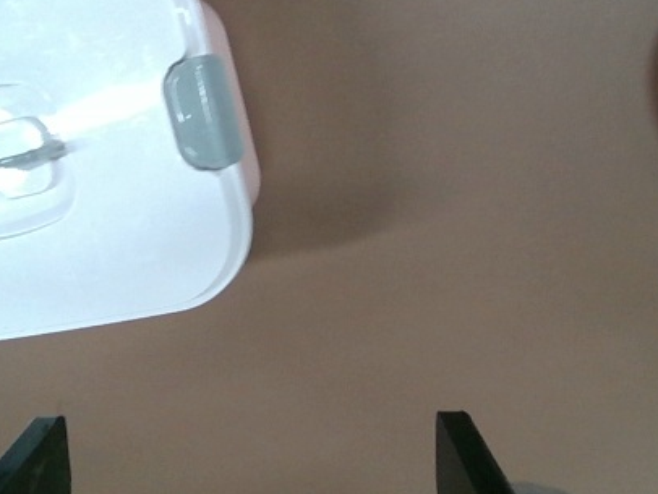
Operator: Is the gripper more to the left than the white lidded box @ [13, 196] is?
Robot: No.
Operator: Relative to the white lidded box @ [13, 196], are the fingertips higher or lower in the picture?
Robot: In the picture, the fingertips appear lower than the white lidded box @ [13, 196].
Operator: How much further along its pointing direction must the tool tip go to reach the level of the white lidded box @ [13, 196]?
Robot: Estimated 253 millimeters.
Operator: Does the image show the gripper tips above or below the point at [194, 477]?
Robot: In the image, the gripper tips are above the point at [194, 477].
